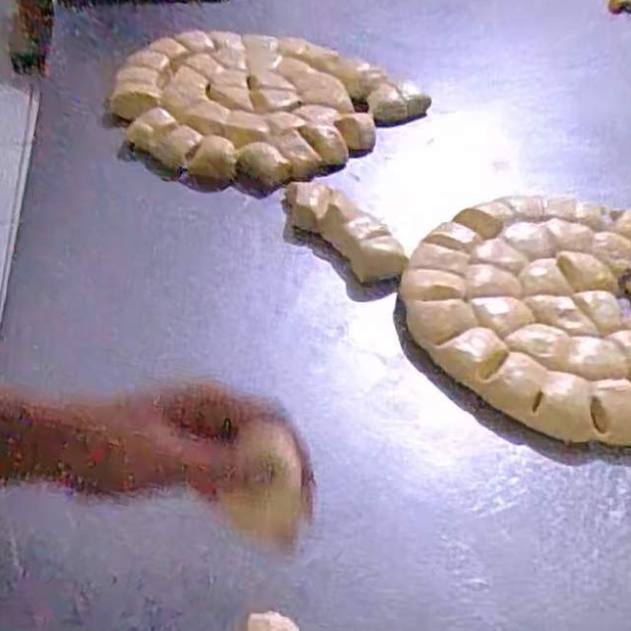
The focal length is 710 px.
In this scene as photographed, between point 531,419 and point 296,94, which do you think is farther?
point 296,94

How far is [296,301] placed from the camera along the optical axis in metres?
0.63

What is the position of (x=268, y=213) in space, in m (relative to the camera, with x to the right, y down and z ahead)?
(-0.045, -0.098, 0.693)

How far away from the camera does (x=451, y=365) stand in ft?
1.81

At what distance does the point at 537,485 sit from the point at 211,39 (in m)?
0.67

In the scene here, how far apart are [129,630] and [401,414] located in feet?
0.80

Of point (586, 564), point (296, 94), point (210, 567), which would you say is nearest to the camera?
point (210, 567)

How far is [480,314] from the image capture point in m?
0.58

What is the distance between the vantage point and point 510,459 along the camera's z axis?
50.4cm

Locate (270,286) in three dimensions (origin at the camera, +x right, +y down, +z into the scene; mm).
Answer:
(-41, -26, 645)

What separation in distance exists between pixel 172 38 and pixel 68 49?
0.14 metres

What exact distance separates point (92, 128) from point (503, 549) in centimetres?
59.8

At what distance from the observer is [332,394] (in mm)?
543

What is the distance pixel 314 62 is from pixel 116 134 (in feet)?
0.86

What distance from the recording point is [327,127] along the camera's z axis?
0.77 meters

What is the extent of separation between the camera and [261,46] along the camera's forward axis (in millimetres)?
890

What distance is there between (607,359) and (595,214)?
206mm

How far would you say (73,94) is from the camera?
797 mm

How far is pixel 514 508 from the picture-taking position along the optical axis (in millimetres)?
480

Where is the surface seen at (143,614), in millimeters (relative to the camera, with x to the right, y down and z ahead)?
(-91, 158, 371)

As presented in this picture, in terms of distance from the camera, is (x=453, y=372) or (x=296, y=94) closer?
(x=453, y=372)

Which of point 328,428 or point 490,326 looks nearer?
point 328,428

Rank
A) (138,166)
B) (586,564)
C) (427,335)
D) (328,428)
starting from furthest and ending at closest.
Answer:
(138,166) > (427,335) > (328,428) > (586,564)
